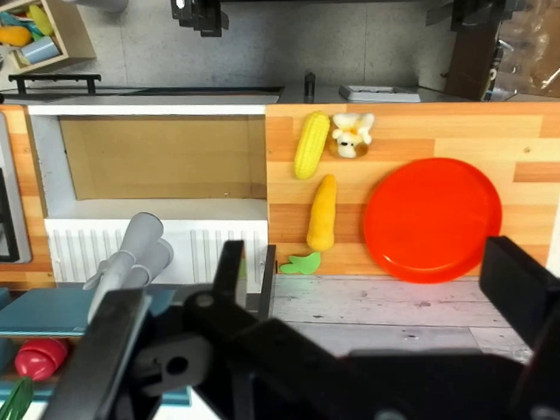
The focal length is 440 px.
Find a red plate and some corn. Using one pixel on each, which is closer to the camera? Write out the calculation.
Red plate: pixel (434, 221), depth ≈ 60.8 cm
Corn: pixel (313, 145), depth ≈ 54.2 cm
Comparison: 54.2 < 60.8
Closer to the camera: corn
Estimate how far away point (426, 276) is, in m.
0.625
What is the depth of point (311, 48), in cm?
111.5
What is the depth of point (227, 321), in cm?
10.3
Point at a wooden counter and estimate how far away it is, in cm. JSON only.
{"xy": [529, 134], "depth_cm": 56.9}
